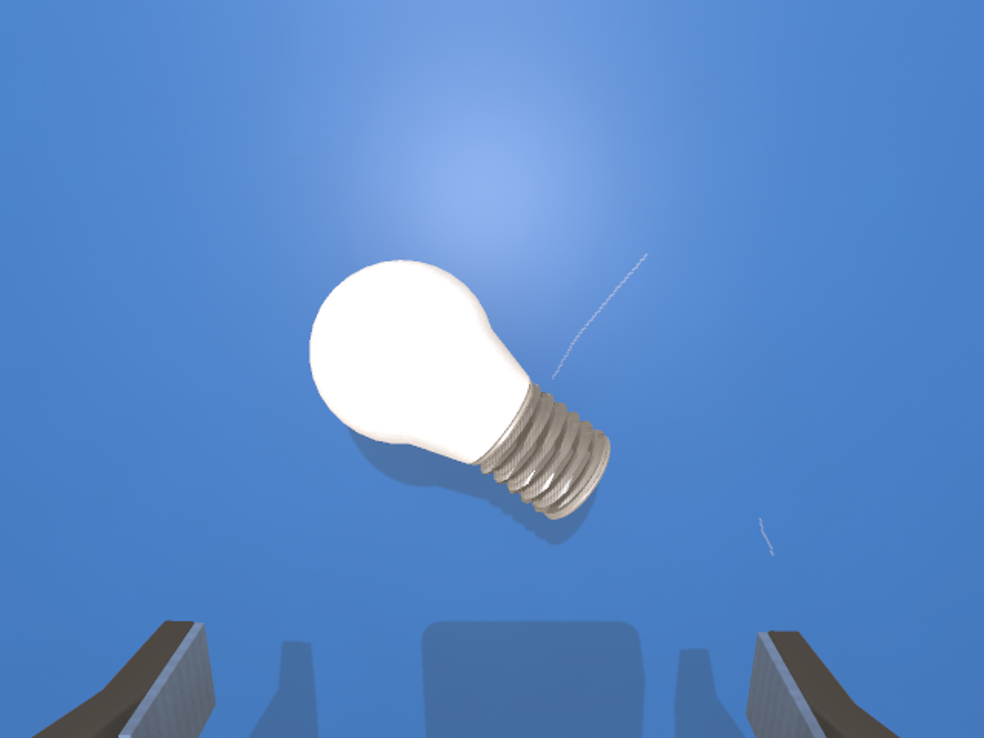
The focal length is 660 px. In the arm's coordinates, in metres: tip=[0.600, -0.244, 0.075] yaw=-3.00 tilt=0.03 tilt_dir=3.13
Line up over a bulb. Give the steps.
Bulb: at (448, 385)
Where the gripper would land: (481, 508)
Error right in the image ~ -0.007 m
Error up in the image ~ 0.050 m
Image right, in the arm's axes = (cos(yaw), sin(yaw)) = (cos(-3.00), sin(-3.00)) = (-0.990, -0.141)
Image up, in the arm's axes = (-sin(yaw), cos(yaw)) = (0.141, -0.990)
Move = error right * image right + error up * image up = -0.007 * (-0.990, -0.141) + 0.050 * (0.141, -0.990) = (0.014, -0.049) m
New position = tip + move = (0.600, -0.244) + (0.014, -0.049) = (0.614, -0.293) m
Length of the move = sqrt(0.014**2 + (-0.049)**2) = 0.051 m
Lined up to begin with (within 0.02 m)? 0.051 >= 0.02, so no
